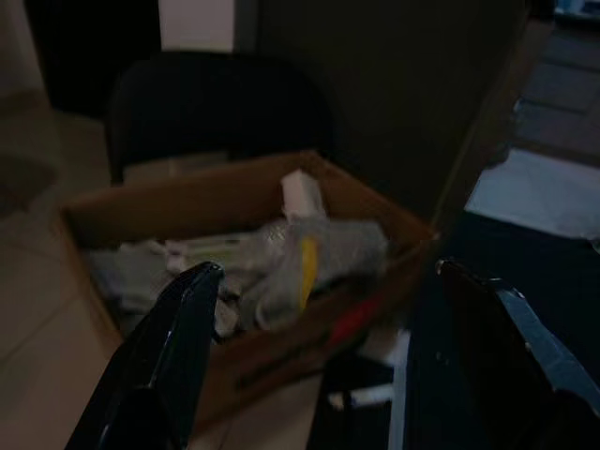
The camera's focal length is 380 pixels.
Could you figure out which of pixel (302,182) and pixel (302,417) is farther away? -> pixel (302,417)
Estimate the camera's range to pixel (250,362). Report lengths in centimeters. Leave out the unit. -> 39.3
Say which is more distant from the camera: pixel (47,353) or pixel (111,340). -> pixel (47,353)
